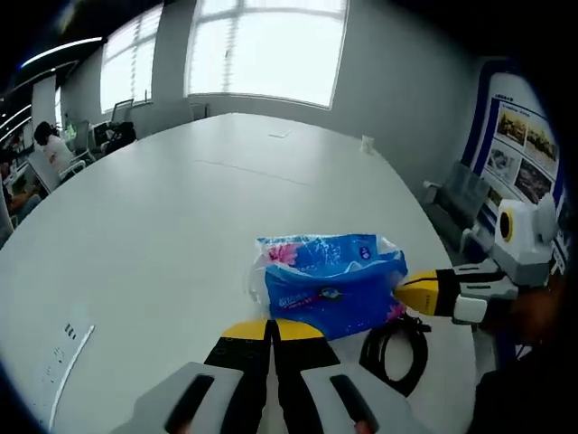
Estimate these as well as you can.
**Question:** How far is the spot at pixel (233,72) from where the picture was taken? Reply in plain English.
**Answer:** Somewhere near 144.6 centimetres.

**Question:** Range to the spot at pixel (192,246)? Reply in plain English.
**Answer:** 22.1 centimetres or so.

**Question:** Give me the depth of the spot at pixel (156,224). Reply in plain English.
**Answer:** That's 24.0 centimetres.

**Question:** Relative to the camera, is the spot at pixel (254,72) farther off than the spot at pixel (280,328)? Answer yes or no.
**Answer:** Yes.

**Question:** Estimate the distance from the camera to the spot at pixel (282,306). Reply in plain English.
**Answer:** Roughly 10.7 centimetres.

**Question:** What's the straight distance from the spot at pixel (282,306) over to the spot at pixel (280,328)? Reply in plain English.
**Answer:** I'd say 1.7 centimetres.

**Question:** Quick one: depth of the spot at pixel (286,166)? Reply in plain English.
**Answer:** I'd say 40.0 centimetres.

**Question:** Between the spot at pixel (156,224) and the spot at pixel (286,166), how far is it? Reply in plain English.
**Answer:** 28.3 centimetres or so.

